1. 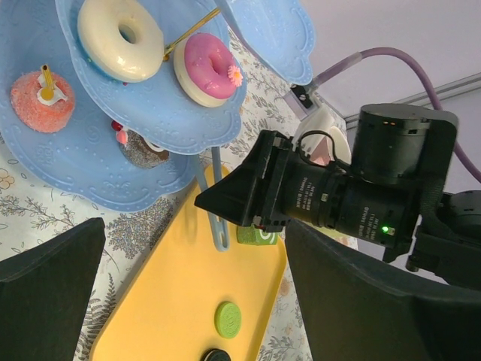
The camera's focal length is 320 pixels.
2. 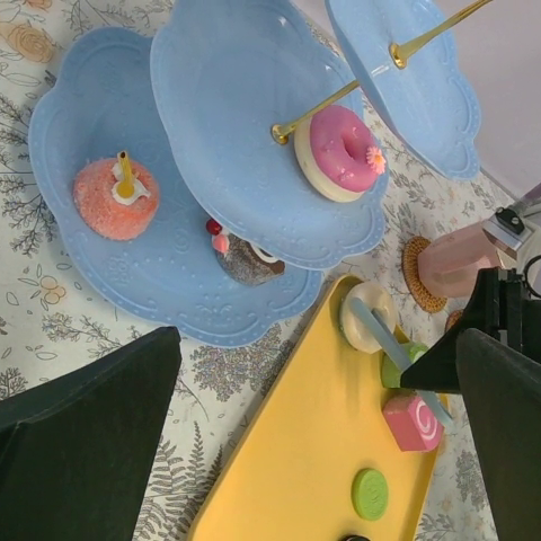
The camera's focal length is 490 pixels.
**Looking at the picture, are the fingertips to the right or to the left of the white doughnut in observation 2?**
left

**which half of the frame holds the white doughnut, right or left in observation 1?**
left

